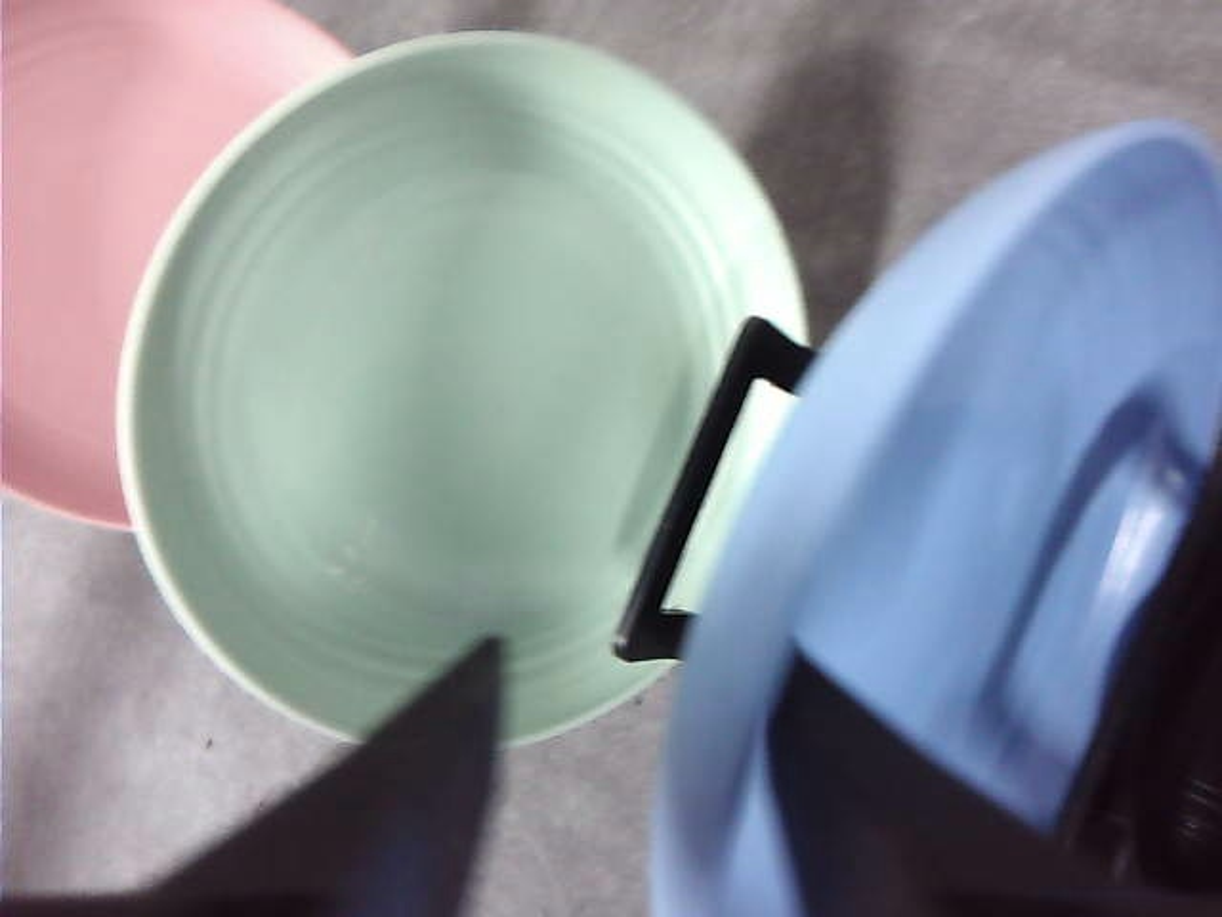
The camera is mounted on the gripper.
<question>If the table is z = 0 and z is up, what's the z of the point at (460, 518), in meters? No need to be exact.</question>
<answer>It's 0.09 meters up.</answer>
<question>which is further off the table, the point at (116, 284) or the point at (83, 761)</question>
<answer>The point at (116, 284) is higher.</answer>
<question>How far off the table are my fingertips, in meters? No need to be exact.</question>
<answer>I'd estimate 0.18 meters.</answer>
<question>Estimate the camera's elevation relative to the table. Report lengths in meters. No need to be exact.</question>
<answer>The camera is at 0.30 meters.</answer>
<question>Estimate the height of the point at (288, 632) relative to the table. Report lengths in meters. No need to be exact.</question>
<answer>It's 0.13 meters up.</answer>
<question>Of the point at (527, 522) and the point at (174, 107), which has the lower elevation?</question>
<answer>The point at (527, 522) is lower.</answer>
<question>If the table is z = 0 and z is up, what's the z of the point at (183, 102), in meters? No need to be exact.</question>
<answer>It's 0.11 meters up.</answer>
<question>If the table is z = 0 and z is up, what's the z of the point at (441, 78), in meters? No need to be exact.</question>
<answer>It's 0.14 meters up.</answer>
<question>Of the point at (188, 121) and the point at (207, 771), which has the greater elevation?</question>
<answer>It's the point at (188, 121).</answer>
